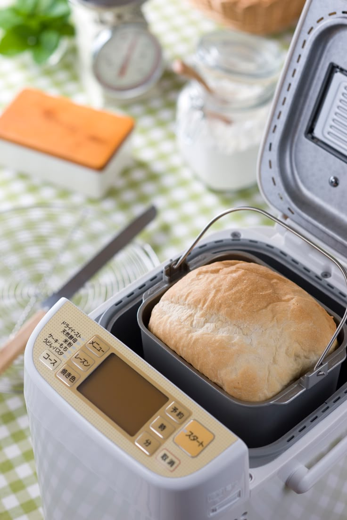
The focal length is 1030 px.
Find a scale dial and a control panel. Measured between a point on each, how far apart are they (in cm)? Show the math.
Scale dial: at (127, 60), depth ≈ 122.5 cm
Control panel: at (126, 395), depth ≈ 70.7 cm
Offset in the image plane ≈ 33.2 cm
Depth offset = 122.5 − 70.7 = 51.8 cm
Total distance = √(offset in the image plane² + depth offset²) = √(33.2² + 51.8²) = 61.5 cm
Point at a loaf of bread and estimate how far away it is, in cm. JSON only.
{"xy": [243, 327], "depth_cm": 74.2}
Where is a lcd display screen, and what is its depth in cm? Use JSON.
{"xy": [122, 394], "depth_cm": 70.9}
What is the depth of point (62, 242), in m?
1.102
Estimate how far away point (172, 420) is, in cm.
69.1
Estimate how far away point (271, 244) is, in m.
0.845
